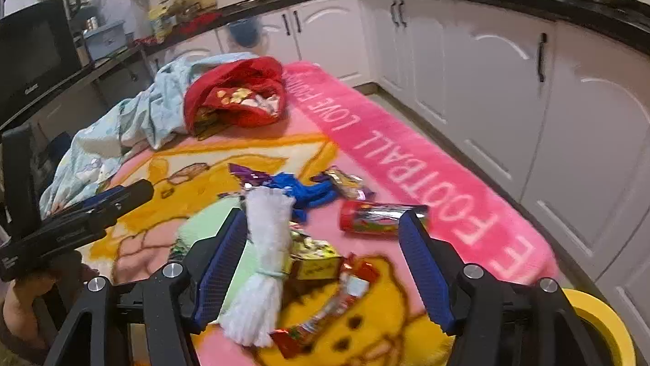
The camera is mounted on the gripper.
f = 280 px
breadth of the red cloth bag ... 4.7 inches
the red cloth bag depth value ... 18.9 inches
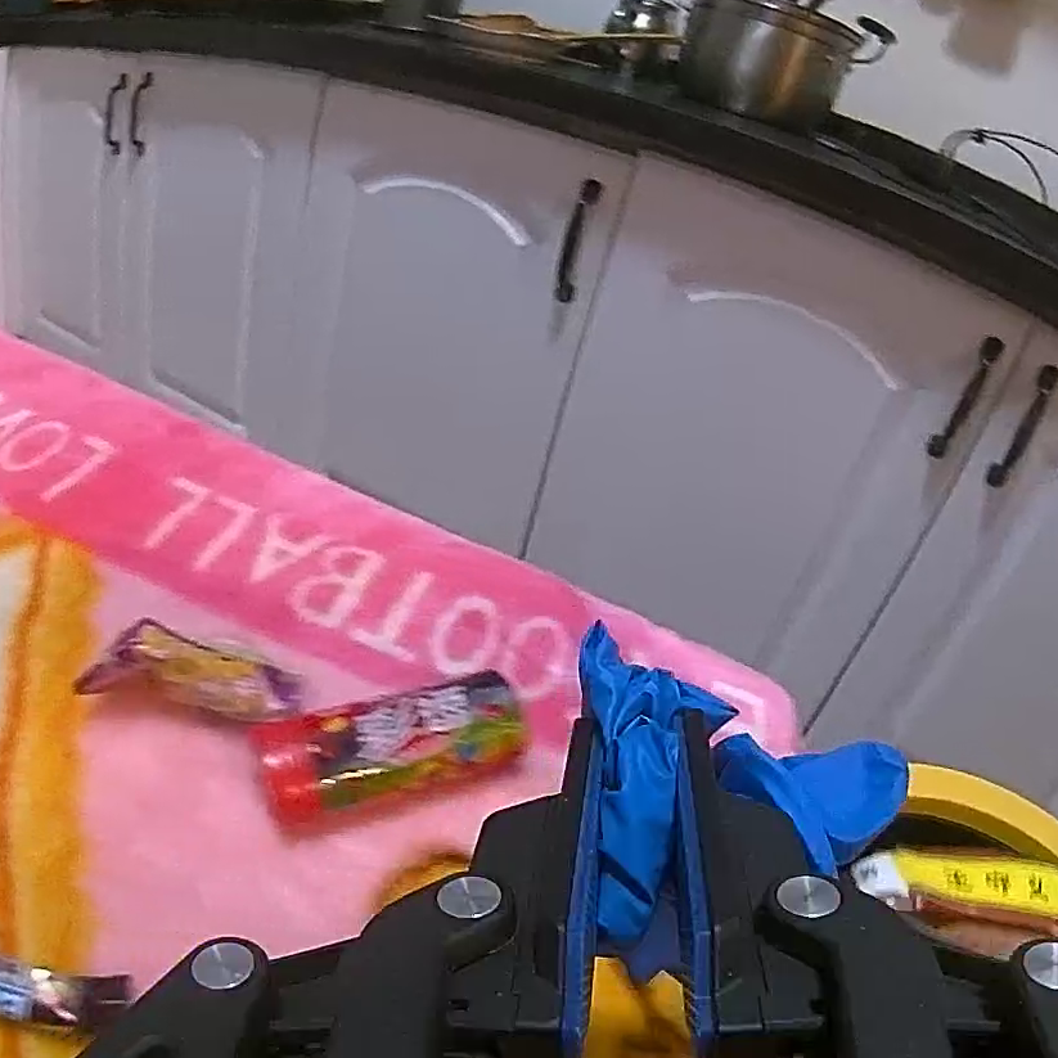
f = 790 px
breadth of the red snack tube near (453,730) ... 1.2 inches
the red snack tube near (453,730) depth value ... 9.7 inches
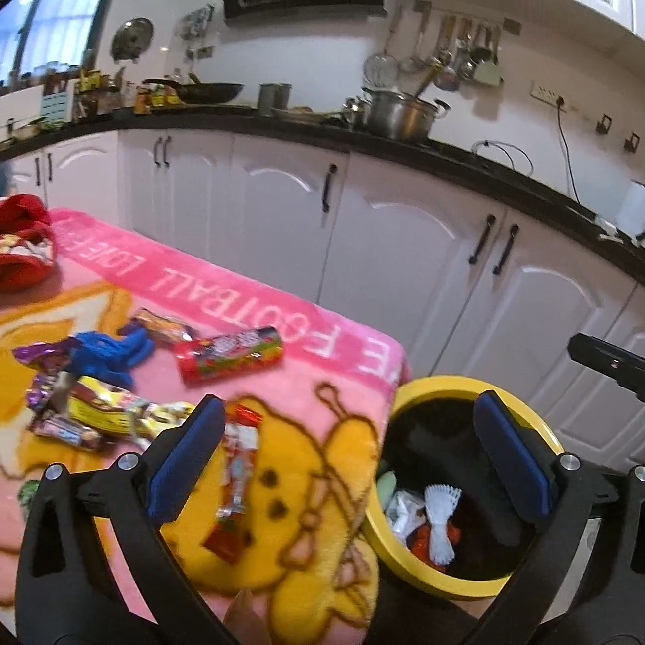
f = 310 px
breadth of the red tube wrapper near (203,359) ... 1.3 inches
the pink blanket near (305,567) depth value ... 5.2 inches
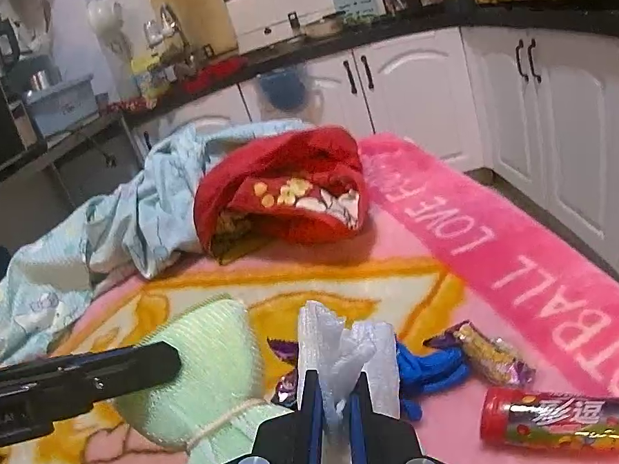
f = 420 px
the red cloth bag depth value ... 16.9 inches
